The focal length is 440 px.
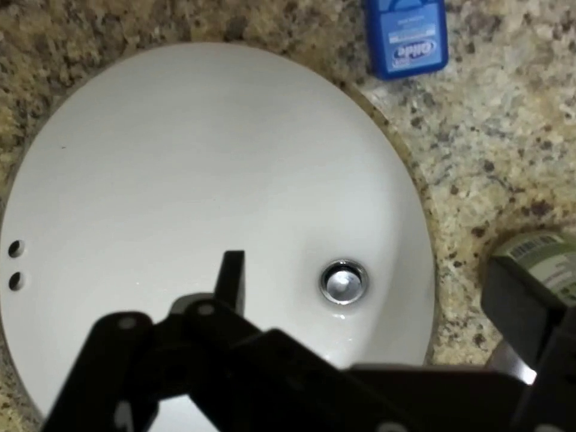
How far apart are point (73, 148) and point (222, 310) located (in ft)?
0.815

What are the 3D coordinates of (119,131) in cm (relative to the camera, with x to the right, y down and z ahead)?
(-11.7, -5.9, 30.6)

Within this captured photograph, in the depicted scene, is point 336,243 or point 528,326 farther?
point 336,243

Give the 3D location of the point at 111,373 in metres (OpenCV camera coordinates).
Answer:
(-0.036, 0.032, 0.089)

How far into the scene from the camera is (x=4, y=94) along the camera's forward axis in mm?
288

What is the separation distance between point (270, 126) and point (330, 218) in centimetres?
15.1

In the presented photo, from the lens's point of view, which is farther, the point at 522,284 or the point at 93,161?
the point at 93,161

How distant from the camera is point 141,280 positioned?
38.7 cm

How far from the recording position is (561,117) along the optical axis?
10.35 inches

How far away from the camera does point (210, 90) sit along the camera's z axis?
0.283 metres

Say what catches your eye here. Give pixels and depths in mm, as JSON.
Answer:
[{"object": "dental floss", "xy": [409, 39], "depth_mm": 241}]

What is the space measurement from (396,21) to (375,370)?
0.666 feet

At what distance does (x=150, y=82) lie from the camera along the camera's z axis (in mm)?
283

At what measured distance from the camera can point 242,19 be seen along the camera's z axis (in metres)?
0.262

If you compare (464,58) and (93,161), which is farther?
(93,161)

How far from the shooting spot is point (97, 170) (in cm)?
32.4

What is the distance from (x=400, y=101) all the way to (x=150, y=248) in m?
0.237

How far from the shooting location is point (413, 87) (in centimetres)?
26.5
